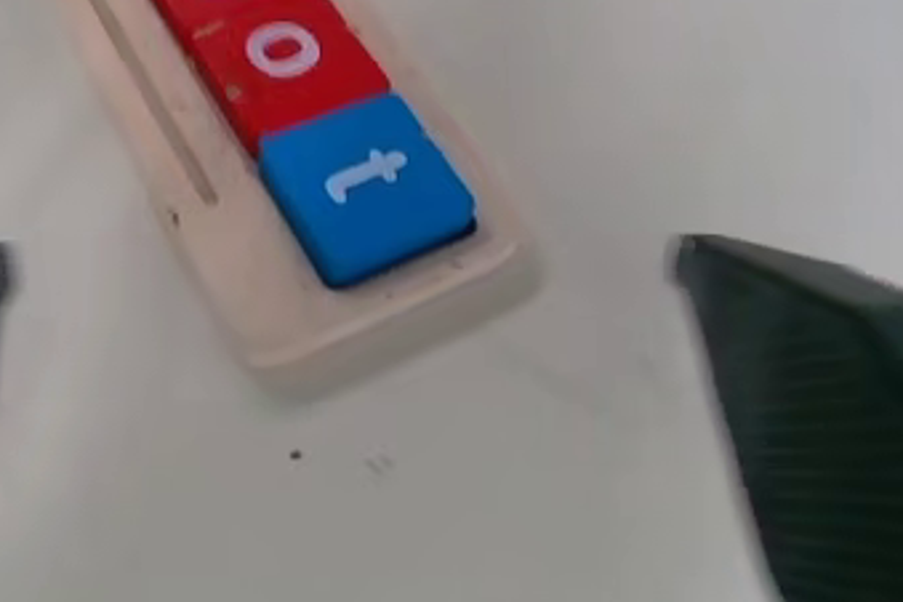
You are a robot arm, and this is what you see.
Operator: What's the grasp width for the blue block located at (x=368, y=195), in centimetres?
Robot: 3.1 cm
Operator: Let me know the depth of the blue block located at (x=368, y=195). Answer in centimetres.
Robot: 19.1 cm
